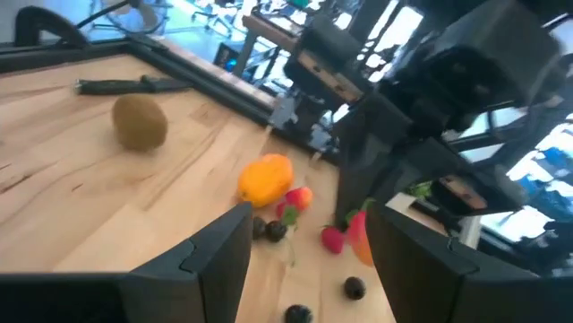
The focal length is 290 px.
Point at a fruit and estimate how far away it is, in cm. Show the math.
Pixel: (267, 175)
Opposite edges: (255, 162), (277, 200)
Size in pixels = √((277 - 255)² + (200 - 162)²) = 44 px
True size ≈ 5.6 cm
Depth = focal length × true size / size in pixels = 290 × 5.6 / 44 = 36.9 cm
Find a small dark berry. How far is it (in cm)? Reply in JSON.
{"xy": [354, 287], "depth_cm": 31.7}
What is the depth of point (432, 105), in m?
0.181
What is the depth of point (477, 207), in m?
0.207
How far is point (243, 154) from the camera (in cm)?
45.9
